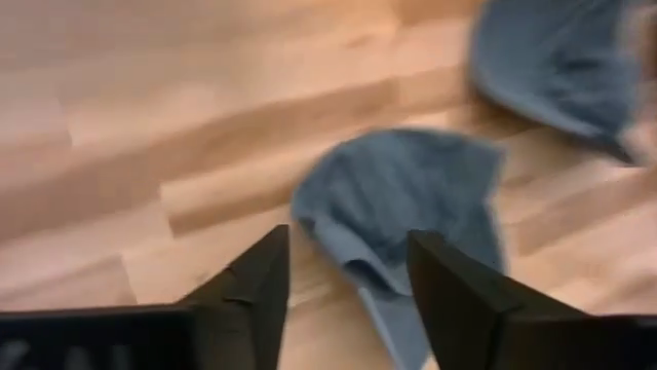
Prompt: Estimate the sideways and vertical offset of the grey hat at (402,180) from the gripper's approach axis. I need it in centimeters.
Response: 6.1 cm to the right, then 5.0 cm down

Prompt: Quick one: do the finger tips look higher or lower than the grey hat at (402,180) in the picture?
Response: lower

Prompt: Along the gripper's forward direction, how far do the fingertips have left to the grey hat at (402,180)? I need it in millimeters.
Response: roughly 217 mm

